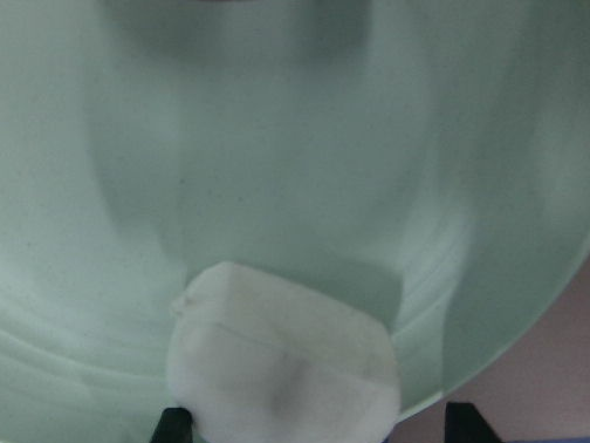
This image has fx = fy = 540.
How long would a straight line from the spot at (182, 19) to the spot at (235, 174) be? I need it in m. No need to be exact.
=> Close to 0.04 metres.
Please report the distance between the lens and the spot at (525, 131). I need it in m. No need to be exact.
=> Approximately 0.13 metres.
If I'm looking through this camera, how far away is the spot at (235, 174)? I need it in m. No need to be exact.
=> Around 0.14 metres.
How far does the spot at (54, 156) lie from the point of view of this shot? I need it in m. No need to be exact.
=> It's roughly 0.13 metres from the lens.
what is distance of the spot at (182, 19) to the camera
I need it in m. No need to be exact.
=> The depth is 0.12 metres.
